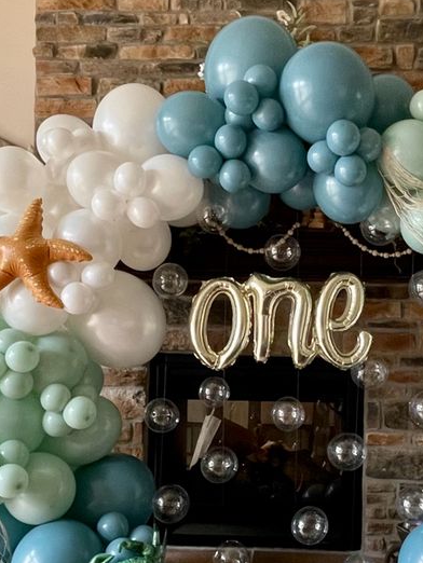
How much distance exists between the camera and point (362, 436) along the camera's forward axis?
317 centimetres

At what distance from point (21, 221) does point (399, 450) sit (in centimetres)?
182

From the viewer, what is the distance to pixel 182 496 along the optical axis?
7.14ft

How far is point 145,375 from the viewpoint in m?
3.14

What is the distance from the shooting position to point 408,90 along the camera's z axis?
7.06 ft

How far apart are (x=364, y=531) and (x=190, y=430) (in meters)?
0.86

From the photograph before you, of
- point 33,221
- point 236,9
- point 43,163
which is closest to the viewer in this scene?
point 33,221

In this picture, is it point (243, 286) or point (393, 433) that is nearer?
point (243, 286)

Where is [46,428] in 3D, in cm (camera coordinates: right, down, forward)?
(-41, 37, 197)

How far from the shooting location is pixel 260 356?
7.08ft

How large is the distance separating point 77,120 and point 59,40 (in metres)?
0.93

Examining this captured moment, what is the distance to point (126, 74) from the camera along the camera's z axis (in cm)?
300

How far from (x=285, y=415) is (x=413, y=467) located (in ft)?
3.91

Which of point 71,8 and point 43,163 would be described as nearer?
point 43,163

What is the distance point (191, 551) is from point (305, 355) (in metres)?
1.45

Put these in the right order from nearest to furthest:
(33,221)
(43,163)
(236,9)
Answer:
(33,221) → (43,163) → (236,9)

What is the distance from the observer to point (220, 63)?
6.75 feet

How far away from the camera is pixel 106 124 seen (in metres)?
2.15

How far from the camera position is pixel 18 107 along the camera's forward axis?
309cm

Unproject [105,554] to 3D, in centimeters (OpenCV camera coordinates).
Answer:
(-26, 67, 193)

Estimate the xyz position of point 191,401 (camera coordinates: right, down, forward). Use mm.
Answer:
(-86, 529, 3456)

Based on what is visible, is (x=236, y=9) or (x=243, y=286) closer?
(x=243, y=286)

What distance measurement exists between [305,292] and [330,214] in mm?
225
